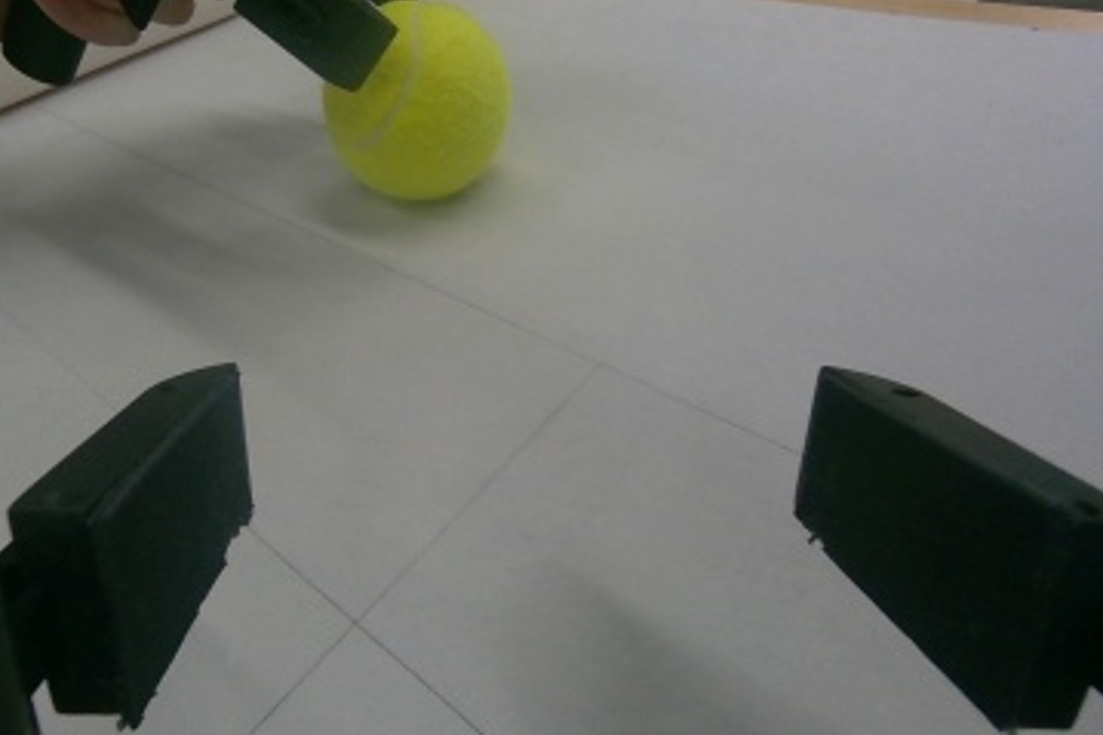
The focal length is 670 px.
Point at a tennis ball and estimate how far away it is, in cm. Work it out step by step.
Position in the image: (419, 127)
Opposite edges: (375, 69), (492, 154)
Apparent size = sqrt((492 - 375)**2 + (154 - 69)**2) = 145 px
True size ~ 4.7 cm
Distance from the camera = focal length * true size / apparent size = 670 * 4.7 / 145 = 21.7 cm
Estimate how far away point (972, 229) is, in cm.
20.9
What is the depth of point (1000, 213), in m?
0.214
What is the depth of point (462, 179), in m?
0.232
